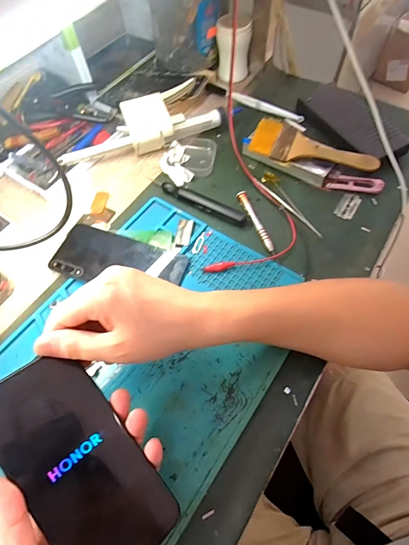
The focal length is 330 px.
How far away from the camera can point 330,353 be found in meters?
0.30

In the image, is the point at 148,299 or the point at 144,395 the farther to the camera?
the point at 144,395

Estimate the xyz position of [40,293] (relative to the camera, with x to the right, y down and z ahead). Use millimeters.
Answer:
(-191, 25, 380)

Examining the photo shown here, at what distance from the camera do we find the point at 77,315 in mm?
242

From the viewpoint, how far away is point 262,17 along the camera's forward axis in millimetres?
503

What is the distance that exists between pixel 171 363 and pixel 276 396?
108 mm

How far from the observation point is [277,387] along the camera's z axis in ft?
1.03

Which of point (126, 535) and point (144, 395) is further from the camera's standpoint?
point (126, 535)

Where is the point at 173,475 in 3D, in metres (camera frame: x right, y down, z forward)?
(-0.027, 0.175, 0.282)

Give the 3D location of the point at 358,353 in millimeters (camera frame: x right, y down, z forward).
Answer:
(137, 72, 290)

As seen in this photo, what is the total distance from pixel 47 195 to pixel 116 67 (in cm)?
31.1

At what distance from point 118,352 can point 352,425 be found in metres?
0.44

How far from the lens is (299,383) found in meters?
0.32

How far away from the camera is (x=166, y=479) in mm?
280

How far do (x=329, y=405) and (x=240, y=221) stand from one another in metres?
0.35

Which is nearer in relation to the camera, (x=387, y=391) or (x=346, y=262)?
(x=346, y=262)

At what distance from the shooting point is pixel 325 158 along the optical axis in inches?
16.86

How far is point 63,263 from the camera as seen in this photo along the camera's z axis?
15.27 inches

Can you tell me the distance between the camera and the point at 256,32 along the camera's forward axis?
52.1 centimetres

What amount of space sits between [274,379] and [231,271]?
0.420 ft

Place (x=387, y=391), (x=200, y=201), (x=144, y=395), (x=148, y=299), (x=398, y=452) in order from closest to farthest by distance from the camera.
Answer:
(x=148, y=299) → (x=144, y=395) → (x=200, y=201) → (x=398, y=452) → (x=387, y=391)

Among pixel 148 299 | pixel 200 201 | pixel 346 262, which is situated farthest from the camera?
pixel 200 201

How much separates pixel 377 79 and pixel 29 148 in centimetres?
218.4
